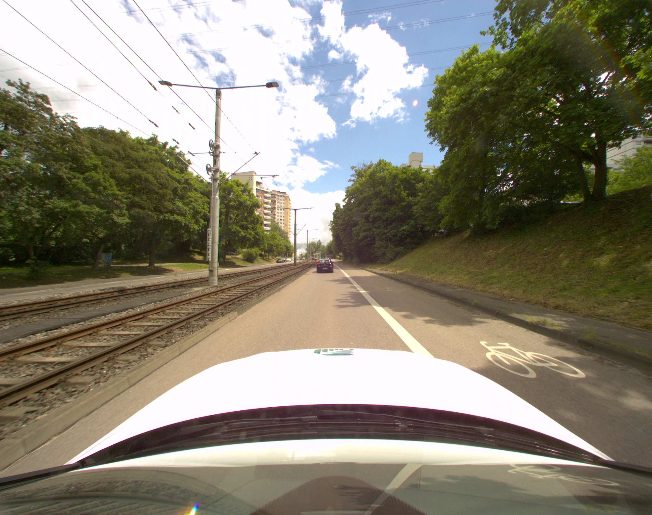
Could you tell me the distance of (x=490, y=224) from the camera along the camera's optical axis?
15.2 meters

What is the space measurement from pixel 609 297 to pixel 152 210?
2804 cm

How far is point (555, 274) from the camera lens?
8385mm

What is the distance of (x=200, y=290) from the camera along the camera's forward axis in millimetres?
10915

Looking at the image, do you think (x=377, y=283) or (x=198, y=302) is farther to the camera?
(x=377, y=283)

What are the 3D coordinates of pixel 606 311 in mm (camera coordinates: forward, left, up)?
(5231, -5925, -1167)

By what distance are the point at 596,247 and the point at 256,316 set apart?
1179 cm

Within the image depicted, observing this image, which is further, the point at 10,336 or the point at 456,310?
the point at 456,310

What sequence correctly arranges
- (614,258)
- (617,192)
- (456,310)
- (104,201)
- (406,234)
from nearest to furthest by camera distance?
1. (456,310)
2. (614,258)
3. (617,192)
4. (104,201)
5. (406,234)

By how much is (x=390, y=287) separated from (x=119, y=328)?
10345 mm

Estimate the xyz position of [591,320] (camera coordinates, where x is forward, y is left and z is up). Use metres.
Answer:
(5.05, -5.40, -1.32)

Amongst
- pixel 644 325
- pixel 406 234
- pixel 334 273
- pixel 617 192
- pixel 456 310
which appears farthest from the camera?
pixel 406 234

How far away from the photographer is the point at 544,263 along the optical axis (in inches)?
377

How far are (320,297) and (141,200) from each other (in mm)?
17604

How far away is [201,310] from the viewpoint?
24.1 feet

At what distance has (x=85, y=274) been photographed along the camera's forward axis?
17843 millimetres

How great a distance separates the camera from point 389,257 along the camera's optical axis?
99.9 ft

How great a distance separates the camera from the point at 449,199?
61.8ft

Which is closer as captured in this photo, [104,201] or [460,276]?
[460,276]

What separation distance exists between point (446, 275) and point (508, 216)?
7426 mm

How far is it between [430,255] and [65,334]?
72.6ft

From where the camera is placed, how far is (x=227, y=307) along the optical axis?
762 cm

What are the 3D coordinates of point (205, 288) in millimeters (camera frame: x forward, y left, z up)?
(11771, 6038, -1524)
